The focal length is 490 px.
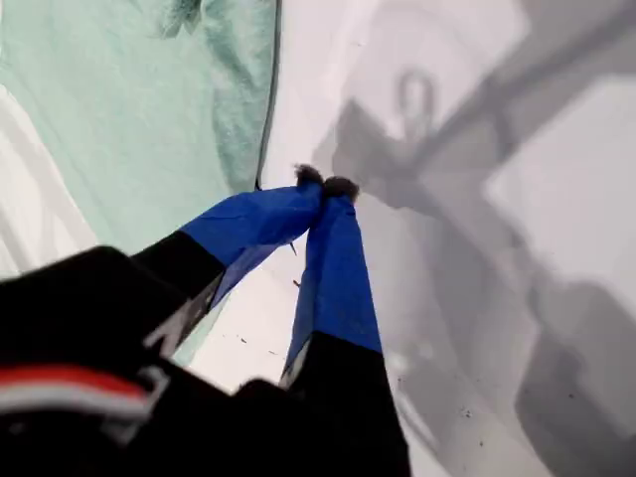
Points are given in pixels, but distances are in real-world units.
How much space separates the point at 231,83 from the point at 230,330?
134mm

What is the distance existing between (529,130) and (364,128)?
57 mm

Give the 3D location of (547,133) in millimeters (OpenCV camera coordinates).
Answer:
(63, -28, 133)

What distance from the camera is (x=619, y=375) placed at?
5.38 inches

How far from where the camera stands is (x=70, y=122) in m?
0.367

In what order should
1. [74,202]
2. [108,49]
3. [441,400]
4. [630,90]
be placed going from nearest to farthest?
[630,90]
[441,400]
[108,49]
[74,202]

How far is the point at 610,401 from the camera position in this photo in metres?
0.140

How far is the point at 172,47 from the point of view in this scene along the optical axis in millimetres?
236

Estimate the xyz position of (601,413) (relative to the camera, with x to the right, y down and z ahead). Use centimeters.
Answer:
(8.3, 5.1, 14.3)

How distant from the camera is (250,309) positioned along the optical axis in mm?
250

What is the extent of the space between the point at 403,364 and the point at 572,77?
0.379ft

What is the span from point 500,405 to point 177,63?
0.204m

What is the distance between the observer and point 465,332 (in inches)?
6.58

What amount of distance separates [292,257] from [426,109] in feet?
0.297

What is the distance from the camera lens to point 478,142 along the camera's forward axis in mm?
147

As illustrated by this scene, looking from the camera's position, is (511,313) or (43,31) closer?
(511,313)

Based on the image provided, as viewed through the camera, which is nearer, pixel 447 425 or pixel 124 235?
pixel 447 425

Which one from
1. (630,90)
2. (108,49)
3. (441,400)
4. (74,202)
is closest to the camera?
(630,90)

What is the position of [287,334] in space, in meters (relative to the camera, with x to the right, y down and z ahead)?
(-0.013, 0.046, 0.233)

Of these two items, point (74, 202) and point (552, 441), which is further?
point (74, 202)

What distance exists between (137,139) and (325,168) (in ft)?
0.503

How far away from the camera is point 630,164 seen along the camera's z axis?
4.79 inches

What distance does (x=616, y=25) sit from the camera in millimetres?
116
